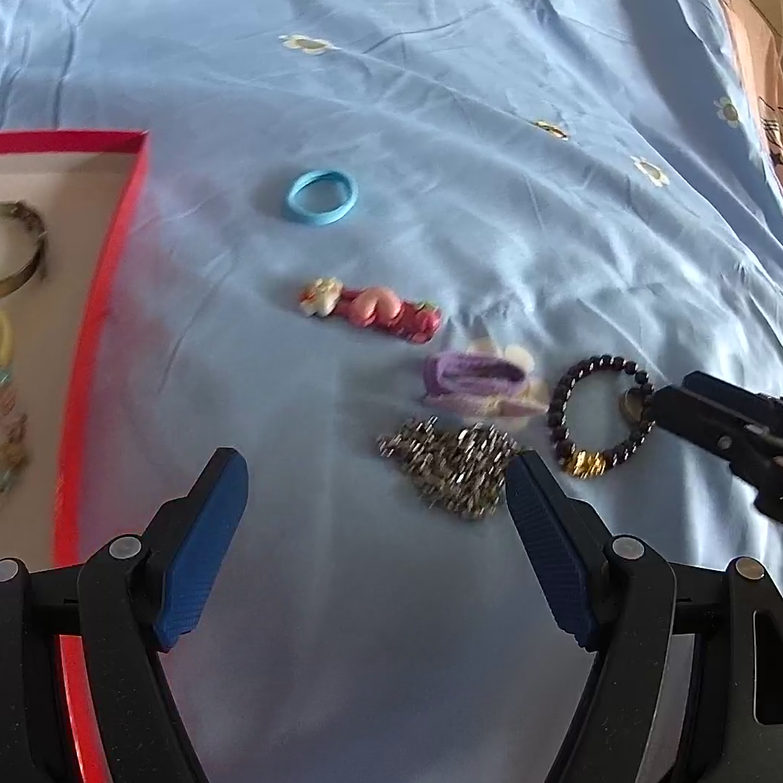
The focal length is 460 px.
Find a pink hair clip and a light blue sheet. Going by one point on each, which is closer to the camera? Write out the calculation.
Pink hair clip: pixel (379, 308), depth: about 19.1 cm
Light blue sheet: pixel (379, 655), depth: about 11.9 cm
Comparison: 11.9 < 19.1
Closer: light blue sheet
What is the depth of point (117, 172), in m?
0.20
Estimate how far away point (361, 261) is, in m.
0.21
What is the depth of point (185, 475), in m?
0.14
